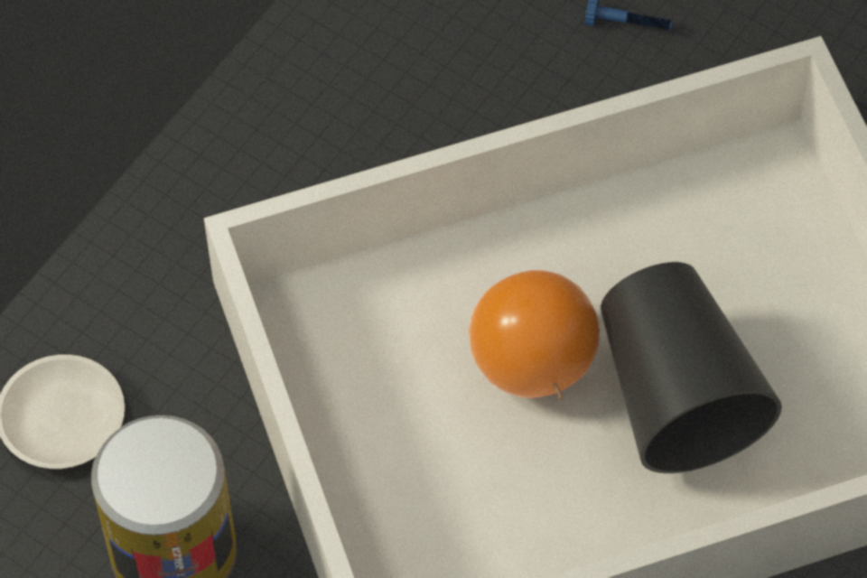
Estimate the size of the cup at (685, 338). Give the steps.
Physical size ≈ 12.4 cm
Endpoints: (665, 262), (718, 461)
Apparent size = √((718 − 665)² + (461 − 262)²) = 206 px
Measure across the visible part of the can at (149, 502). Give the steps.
Physical size ≈ 7.2 cm
Endpoints: (99, 511), (227, 490)
Apparent size = √((227 − 99)² + (511 − 490)²) = 130 px
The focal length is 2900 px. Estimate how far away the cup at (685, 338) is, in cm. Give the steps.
Distance from the camera = focal length × physical size / apparent size = 2900 × 12.4 / 206 = 174.6 cm
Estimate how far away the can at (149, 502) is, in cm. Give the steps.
Distance from the camera = focal length × physical size / apparent size = 2900 × 7.2 / 130 = 160.6 cm
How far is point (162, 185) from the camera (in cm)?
184.0
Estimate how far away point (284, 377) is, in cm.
176.7
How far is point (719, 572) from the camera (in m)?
1.668
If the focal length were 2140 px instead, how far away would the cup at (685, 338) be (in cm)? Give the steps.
Distance from the camera = focal length × physical size / apparent size = 2140 × 12.4 / 206 = 128.8 cm
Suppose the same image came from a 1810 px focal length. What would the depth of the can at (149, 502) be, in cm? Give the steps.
Distance from the camera = focal length × physical size / apparent size = 1810 × 7.2 / 130 = 100.2 cm
